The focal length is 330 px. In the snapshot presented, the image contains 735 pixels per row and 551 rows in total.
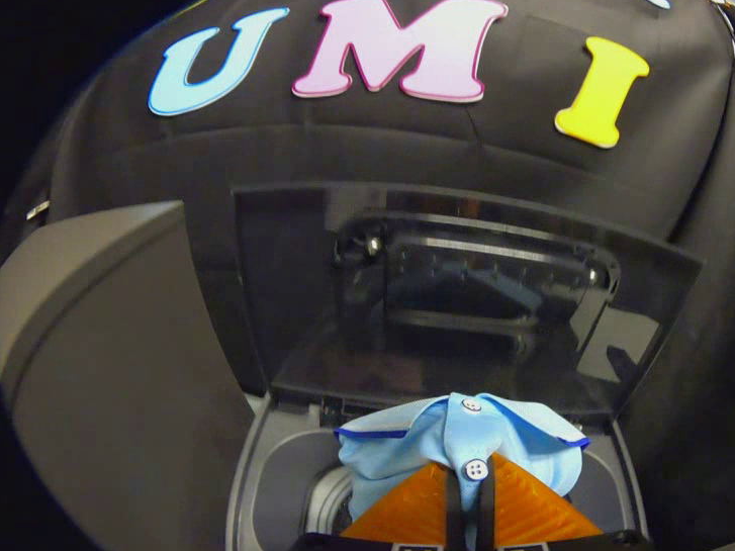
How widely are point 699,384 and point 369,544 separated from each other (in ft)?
2.62

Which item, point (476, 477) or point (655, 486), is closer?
point (476, 477)

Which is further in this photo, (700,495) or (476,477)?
(700,495)

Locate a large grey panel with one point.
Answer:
[104,350]

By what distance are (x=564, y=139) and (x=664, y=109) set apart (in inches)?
11.39

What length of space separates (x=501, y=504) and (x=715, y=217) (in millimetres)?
795

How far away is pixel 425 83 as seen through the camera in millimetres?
517

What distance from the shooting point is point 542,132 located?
1.707 ft

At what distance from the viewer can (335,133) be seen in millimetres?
599

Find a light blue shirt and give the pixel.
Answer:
[419, 441]

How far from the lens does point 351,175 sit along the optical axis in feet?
2.09

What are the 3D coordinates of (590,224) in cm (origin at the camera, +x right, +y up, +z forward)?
(16.1, 4.9, 19.9)

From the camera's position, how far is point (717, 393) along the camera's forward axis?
1.084 feet

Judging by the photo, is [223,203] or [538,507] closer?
[538,507]

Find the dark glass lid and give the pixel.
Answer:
(469, 289)

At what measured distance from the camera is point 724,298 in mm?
358

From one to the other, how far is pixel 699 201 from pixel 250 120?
1.03 metres

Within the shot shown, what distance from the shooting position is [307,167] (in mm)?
641

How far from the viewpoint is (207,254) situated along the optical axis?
76.9 centimetres

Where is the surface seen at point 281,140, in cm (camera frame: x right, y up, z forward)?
(-20.6, 32.4, 61.6)
